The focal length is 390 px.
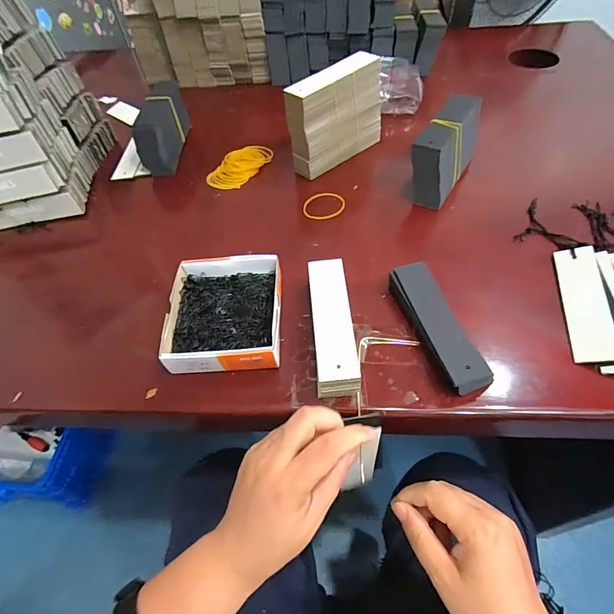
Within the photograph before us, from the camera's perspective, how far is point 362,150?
1.759 feet

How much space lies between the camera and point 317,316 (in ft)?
1.11

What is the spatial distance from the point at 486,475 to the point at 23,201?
646mm

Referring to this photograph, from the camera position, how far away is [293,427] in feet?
0.90

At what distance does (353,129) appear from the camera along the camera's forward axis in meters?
0.50

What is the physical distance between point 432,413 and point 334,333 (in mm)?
100

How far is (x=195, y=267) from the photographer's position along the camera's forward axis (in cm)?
39.1

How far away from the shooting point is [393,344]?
35.0 centimetres

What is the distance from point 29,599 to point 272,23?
49.48 inches

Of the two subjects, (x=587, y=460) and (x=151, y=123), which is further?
(x=587, y=460)

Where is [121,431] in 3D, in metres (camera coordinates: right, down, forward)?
(-0.461, 0.309, 0.977)

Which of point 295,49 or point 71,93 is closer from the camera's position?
point 71,93

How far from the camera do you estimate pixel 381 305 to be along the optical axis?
375mm

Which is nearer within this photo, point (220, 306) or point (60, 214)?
point (220, 306)

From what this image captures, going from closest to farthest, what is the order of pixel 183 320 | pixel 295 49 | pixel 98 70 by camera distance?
pixel 183 320 → pixel 295 49 → pixel 98 70

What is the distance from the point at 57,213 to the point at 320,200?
0.32m

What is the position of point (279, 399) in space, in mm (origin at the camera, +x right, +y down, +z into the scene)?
(-24, 79, 336)

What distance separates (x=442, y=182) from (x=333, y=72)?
0.583 feet

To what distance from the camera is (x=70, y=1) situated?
986 millimetres

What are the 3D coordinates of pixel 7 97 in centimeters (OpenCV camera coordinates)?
(-29.7, -20.8, 38.8)

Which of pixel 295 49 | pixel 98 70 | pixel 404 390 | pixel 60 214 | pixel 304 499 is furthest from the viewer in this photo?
pixel 98 70

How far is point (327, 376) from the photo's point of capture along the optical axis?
0.30 meters

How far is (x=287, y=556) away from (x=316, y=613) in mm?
272
